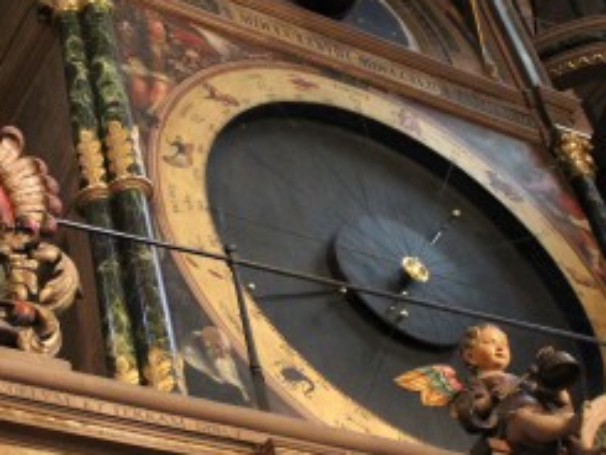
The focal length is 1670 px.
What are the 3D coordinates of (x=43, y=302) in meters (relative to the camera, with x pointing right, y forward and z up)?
(-0.81, 5.17, -0.23)

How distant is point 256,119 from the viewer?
28.4 feet

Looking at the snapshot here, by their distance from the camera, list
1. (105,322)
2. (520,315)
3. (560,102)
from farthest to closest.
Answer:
(560,102)
(520,315)
(105,322)

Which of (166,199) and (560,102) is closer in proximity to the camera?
(166,199)

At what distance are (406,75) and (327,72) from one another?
0.67 meters

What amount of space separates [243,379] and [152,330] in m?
0.47

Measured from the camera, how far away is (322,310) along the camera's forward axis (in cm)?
776

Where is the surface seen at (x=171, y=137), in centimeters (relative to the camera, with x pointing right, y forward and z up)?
(-62, 794, 43)

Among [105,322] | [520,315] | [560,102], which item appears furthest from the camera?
[560,102]

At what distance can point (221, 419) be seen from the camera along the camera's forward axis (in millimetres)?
4962

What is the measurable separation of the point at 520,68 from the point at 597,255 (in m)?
1.61

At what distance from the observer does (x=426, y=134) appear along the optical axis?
9.35 m

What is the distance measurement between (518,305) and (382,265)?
92 cm

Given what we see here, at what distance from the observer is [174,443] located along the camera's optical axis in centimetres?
482

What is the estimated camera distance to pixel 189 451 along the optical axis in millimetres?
4837

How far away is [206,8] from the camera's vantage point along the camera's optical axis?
8.99m

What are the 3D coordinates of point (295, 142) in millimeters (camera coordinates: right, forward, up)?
(-41, 8729, 441)

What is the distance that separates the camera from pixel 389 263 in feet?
27.5

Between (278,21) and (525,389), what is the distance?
12.6ft

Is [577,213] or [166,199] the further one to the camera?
[577,213]

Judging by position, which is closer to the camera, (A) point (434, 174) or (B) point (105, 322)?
(B) point (105, 322)

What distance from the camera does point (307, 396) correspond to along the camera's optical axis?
7125 mm

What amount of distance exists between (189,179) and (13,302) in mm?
2806
